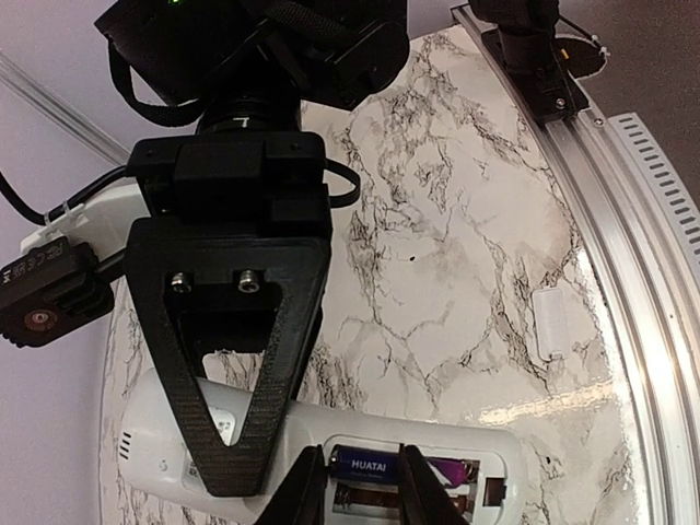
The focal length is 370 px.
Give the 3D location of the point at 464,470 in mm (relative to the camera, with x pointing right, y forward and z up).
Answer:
(33, 100, -62)

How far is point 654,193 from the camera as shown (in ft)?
0.865

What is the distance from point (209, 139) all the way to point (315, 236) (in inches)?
1.80

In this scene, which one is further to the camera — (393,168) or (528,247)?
(393,168)

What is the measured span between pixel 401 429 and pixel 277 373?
0.042 metres

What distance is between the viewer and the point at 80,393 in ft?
1.610

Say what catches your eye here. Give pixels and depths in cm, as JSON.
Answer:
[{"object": "remote control", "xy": [361, 428], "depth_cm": 10.7}, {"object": "battery", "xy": [366, 467], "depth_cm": 9.8}]

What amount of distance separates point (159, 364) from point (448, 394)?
0.247 metres

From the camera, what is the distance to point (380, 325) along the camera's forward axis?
1.117 feet

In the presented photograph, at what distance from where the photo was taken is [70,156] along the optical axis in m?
0.571

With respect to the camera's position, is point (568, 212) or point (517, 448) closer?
point (517, 448)

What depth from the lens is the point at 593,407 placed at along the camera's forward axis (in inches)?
9.09

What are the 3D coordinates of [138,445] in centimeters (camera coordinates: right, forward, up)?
(-6.8, 9.2, -5.4)

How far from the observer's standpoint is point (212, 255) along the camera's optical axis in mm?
104

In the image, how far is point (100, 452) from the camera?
0.455 m

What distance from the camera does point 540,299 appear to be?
0.283 meters

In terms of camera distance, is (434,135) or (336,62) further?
(434,135)

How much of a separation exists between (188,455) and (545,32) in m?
0.453
